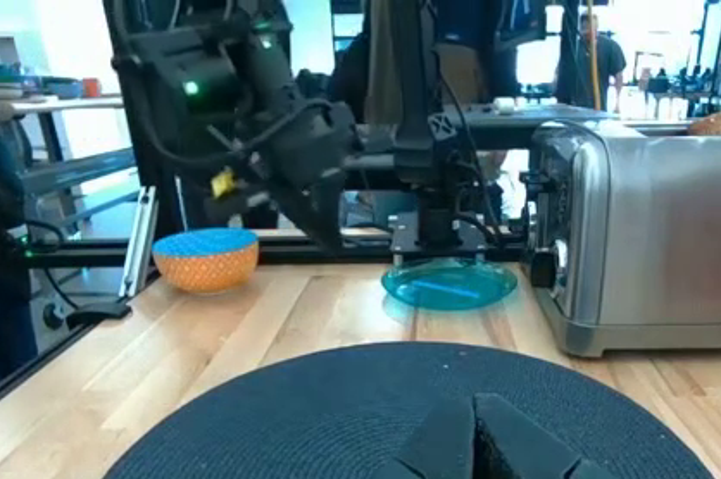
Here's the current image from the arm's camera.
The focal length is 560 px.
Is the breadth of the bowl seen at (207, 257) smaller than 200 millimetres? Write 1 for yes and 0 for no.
1
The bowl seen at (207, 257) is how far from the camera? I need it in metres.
approx. 0.627 metres
